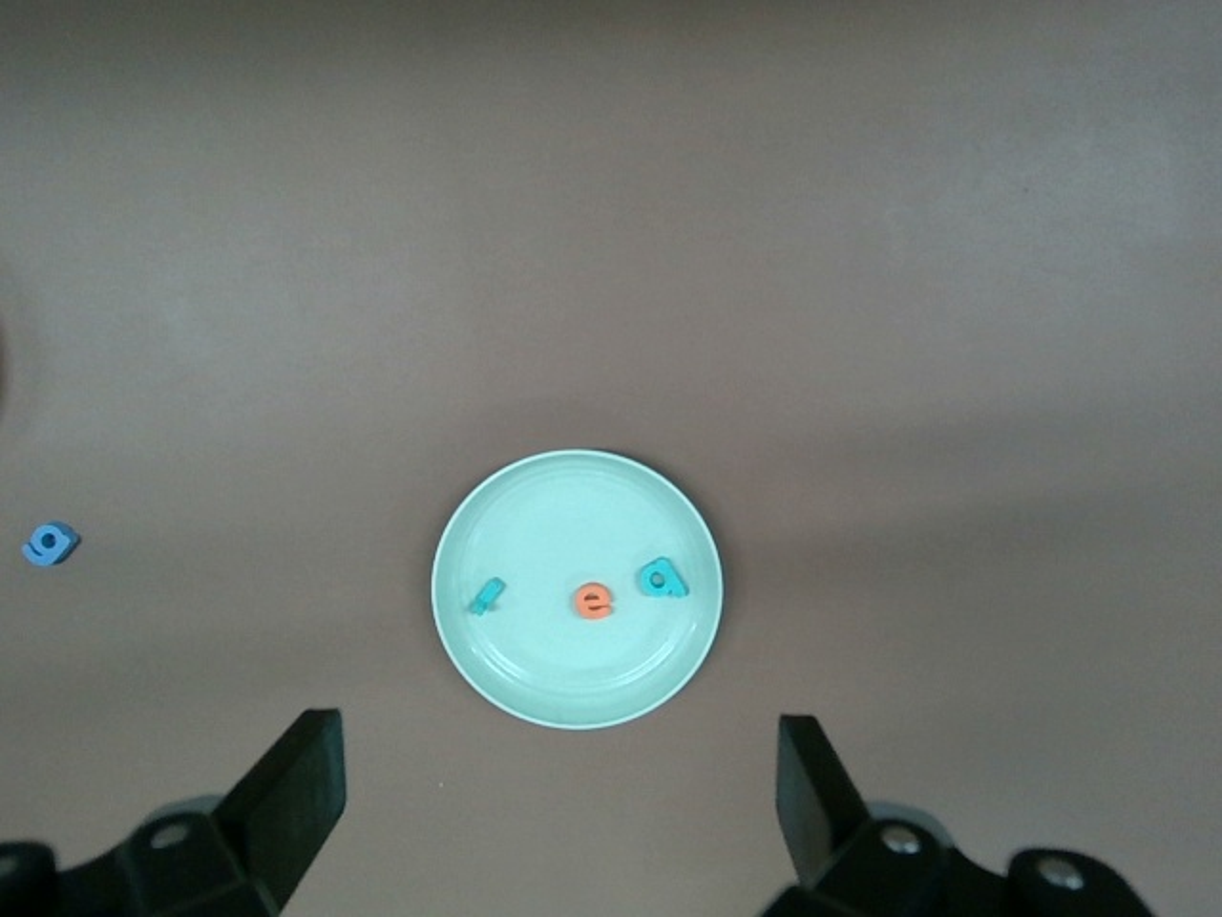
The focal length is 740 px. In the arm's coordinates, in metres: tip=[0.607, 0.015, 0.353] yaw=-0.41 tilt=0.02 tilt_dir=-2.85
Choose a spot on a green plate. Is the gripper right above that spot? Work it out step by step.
Green plate: at (554, 679)
Going straight down, the gripper lands at: (603, 482)
Gap right in the picture ≈ -0.037 m
Gap up in the picture ≈ -0.143 m
Picture right, in the arm's axes = (cos(yaw), sin(yaw)) = (cos(-0.41), sin(-0.41)) = (0.917, -0.399)
Picture up, in the arm's axes = (-sin(yaw), cos(yaw)) = (0.399, 0.917)
Move = gap right · picture right + gap up · picture up = -0.037 · (0.917, -0.399) + (-0.143) · (0.399, 0.917) = (-0.091, -0.116) m
Goal = tip + move = (0.607, 0.015) + (-0.091, -0.116) = (0.516, -0.101) m
Distance to move = √((-0.091)² + (-0.116)²) = 0.147 m
Lined up (within 0.02 m)? 0.147 ≥ 0.02, so no
